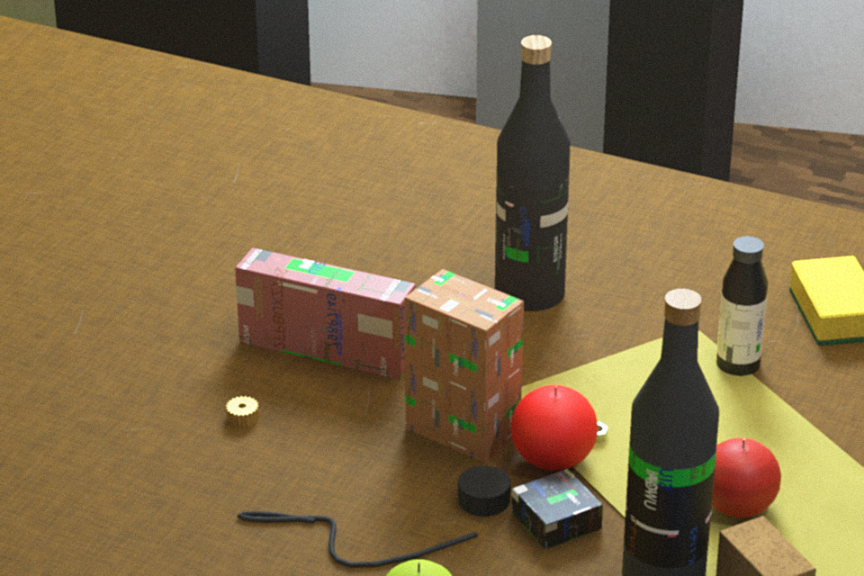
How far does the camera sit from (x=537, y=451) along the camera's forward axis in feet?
7.158

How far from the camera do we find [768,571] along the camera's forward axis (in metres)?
2.010

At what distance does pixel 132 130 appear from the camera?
9.117 ft

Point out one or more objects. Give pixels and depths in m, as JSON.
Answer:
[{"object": "bottle", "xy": [533, 189], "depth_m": 2.369}]

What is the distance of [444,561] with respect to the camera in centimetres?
211.3

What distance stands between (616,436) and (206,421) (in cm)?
40.6

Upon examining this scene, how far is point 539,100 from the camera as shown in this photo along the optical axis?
7.668ft

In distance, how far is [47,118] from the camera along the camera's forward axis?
9.197ft

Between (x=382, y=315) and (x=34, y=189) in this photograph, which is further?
(x=34, y=189)

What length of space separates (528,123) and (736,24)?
1364 millimetres

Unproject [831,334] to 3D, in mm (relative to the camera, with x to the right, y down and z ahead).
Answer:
(414, 48, 2391)

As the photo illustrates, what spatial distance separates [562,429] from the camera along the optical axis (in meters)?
2.172

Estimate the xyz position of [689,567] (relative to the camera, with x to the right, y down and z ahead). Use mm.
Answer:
(228, 248, 2044)

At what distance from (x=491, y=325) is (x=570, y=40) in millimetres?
2080

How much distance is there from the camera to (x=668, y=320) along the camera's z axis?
6.326 feet

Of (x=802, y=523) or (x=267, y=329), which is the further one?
(x=267, y=329)

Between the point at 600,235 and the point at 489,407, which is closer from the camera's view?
the point at 489,407

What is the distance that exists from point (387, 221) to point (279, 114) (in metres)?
0.282
